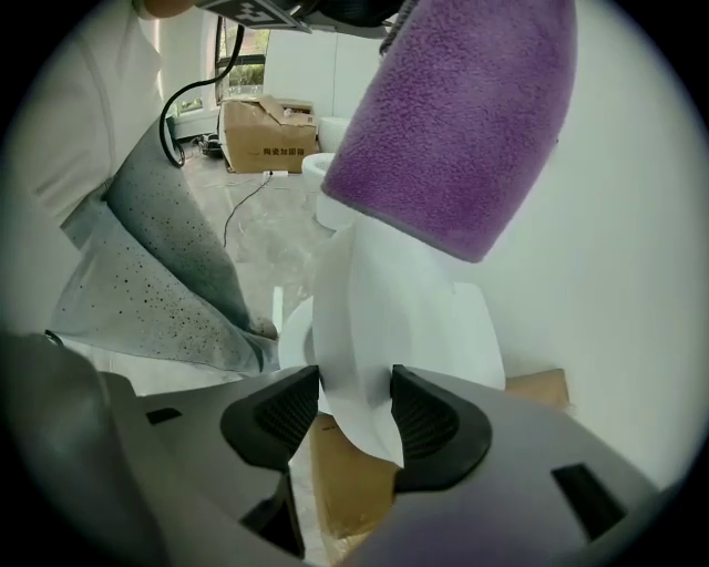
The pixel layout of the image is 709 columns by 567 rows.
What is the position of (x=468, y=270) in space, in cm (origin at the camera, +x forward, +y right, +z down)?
(77.6, 58.9, -7.8)

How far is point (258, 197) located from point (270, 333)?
3.506ft

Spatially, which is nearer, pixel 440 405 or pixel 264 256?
pixel 440 405

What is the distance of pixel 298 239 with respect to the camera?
3.392 feet

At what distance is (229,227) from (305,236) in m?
0.54

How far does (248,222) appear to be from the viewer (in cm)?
101.2

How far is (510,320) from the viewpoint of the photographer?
550mm

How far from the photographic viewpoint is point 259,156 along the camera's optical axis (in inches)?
44.32

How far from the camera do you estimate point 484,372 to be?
396 mm

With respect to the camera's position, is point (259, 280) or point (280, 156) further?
point (280, 156)

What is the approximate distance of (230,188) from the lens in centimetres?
110.7

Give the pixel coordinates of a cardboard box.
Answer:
[263,133]

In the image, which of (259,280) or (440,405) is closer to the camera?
(440,405)

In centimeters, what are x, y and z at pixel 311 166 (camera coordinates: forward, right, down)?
(76.5, -22.8, -63.2)

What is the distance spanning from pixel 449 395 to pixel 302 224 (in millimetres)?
1214

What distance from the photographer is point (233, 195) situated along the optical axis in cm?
108.2

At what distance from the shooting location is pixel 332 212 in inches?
40.64

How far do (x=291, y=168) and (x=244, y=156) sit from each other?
445 mm
